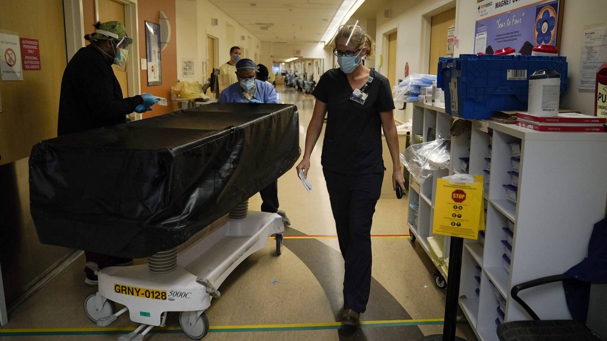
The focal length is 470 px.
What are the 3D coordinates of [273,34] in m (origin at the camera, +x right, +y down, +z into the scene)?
(-1.22, -5.60, 19.44)

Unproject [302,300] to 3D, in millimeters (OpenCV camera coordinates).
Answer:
(-7, 782, 2852)

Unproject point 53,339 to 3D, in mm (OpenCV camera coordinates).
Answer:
(-1257, 852, 2377)

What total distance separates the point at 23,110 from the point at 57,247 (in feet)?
3.11

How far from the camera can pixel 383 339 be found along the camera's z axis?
2410 millimetres

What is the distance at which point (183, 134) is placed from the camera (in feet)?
7.35

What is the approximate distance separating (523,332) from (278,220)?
6.40 feet

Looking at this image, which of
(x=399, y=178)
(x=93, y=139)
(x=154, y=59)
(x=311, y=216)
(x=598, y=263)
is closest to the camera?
(x=598, y=263)

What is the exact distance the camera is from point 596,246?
183 centimetres

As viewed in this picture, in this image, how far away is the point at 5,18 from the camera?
8.79ft

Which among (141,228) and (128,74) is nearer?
(141,228)

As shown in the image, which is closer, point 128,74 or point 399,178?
point 399,178

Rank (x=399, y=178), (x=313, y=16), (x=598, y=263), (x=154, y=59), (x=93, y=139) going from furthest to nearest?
(x=313, y=16) → (x=154, y=59) → (x=399, y=178) → (x=93, y=139) → (x=598, y=263)

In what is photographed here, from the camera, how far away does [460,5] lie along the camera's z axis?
4.34 meters

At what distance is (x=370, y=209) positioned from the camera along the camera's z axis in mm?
2494

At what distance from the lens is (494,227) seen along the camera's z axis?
2230 mm

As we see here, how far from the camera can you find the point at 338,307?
109 inches

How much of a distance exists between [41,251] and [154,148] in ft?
5.58

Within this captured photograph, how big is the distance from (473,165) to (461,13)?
2.39 meters

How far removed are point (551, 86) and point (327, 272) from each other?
189 centimetres

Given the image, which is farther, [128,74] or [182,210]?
[128,74]

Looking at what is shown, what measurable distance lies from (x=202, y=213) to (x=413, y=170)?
1561 mm

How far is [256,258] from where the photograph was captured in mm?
3492
